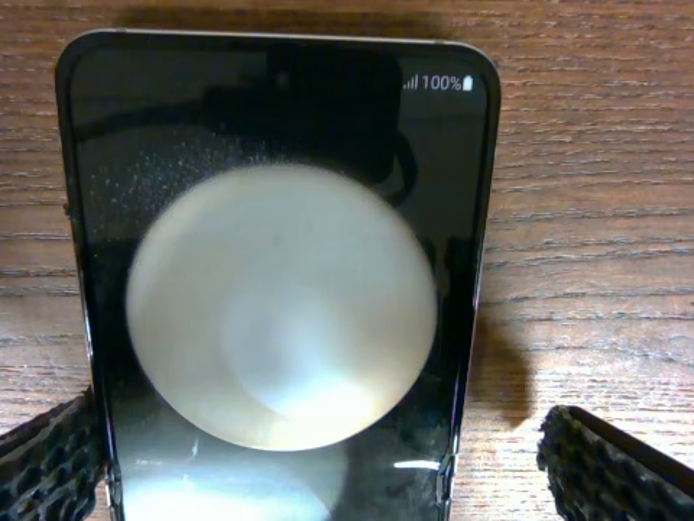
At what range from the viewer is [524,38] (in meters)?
0.084

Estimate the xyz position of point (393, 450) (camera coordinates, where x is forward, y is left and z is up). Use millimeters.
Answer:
(96, -10, -39)

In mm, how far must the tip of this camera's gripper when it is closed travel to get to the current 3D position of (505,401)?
39

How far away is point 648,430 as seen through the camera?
108 mm

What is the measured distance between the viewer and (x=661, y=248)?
0.317ft

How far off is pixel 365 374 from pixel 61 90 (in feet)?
0.231

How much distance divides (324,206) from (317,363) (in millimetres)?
29

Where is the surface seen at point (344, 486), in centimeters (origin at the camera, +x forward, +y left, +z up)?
(9.7, 0.1, -4.7)

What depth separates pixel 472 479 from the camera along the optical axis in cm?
10.8

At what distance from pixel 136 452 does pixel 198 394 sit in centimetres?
1.9

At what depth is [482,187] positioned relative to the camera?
0.083 metres

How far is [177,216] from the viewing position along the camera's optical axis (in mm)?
79

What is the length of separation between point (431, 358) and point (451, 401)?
0.036 ft

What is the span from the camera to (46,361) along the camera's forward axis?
93 millimetres

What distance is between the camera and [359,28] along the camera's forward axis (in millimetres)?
81

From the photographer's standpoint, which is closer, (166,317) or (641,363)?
(166,317)

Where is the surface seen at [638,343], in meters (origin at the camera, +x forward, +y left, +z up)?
(0.102, -0.063, -0.018)

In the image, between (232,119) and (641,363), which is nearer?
(232,119)

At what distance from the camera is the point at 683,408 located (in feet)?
0.353

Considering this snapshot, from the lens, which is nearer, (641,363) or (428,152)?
(428,152)

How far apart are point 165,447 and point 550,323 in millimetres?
82

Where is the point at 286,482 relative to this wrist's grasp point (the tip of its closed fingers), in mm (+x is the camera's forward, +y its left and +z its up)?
(1, 9, -12)

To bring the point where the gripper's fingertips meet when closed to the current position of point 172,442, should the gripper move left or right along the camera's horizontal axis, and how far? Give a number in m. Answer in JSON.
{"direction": "left", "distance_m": 0.031}

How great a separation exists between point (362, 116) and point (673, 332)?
82mm
